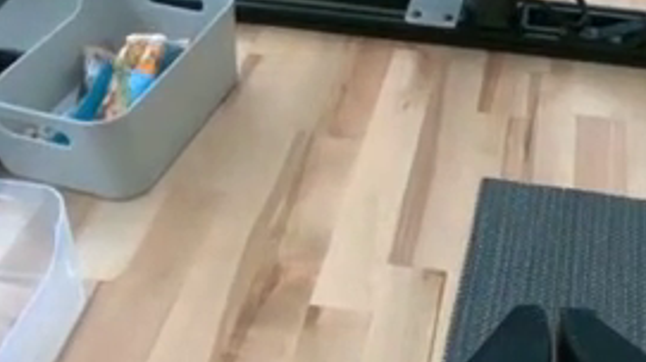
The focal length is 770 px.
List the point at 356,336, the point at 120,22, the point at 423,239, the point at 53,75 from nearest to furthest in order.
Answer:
1. the point at 356,336
2. the point at 423,239
3. the point at 53,75
4. the point at 120,22

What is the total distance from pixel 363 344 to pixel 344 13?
1.239ft

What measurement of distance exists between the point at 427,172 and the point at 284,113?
0.142 metres

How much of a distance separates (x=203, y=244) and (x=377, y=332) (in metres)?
0.148

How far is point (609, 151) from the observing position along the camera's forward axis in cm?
61.6

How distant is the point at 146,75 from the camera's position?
0.667 meters

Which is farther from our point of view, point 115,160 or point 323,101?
point 323,101

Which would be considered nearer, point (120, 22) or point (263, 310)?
point (263, 310)

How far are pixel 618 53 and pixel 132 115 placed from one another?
0.431 m

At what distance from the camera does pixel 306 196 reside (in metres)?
0.607

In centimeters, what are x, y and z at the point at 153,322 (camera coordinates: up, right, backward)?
(-9.3, -10.7, -53.2)

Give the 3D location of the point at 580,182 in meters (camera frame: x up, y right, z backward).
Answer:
(-0.001, 0.205, -0.593)

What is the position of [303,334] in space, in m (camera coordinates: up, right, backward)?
(-0.100, -0.011, -0.513)

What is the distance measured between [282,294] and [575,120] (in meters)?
0.298

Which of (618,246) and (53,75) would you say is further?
(53,75)

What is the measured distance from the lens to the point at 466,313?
0.512 meters

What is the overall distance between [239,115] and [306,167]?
90 millimetres

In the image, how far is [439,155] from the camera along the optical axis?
627mm

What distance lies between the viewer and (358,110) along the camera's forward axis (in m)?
0.679

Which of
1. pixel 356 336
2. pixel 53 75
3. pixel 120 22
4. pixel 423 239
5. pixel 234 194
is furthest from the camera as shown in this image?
pixel 120 22

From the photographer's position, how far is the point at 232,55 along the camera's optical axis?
0.695 metres

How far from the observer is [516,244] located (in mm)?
552

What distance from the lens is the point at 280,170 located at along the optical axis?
24.78 inches
